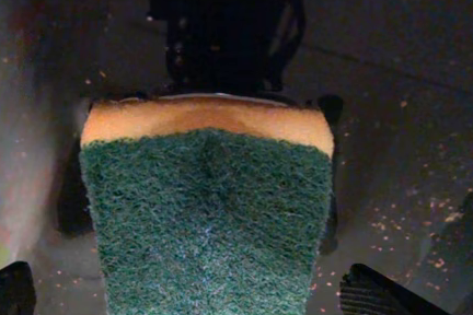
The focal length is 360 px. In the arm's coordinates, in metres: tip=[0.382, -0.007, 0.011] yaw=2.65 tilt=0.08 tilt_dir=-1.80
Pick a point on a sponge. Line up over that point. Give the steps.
Sponge: at (207, 245)
Going straight down, the gripper lands at: (189, 282)
Error right in the image ≈ 0.004 m
Error up in the image ≈ 0.019 m
Image right, in the arm's axes = (cos(yaw), sin(yaw)) = (cos(2.65), sin(2.65)) = (-0.882, 0.472)
Image up, in the arm's axes = (-sin(yaw), cos(yaw)) = (-0.472, -0.882)
Move = error right × image right + error up × image up = 0.004 × (-0.882, 0.472) + 0.019 × (-0.472, -0.882) = (-0.012, -0.015) m
Goal = tip + move = (0.382, -0.007) + (-0.012, -0.015) = (0.370, -0.022) m
Length of the move = √((-0.012)² + (-0.015)²) = 0.019 m
Lined up to begin with (within 0.02 m)? 0.019 < 0.02, so yes
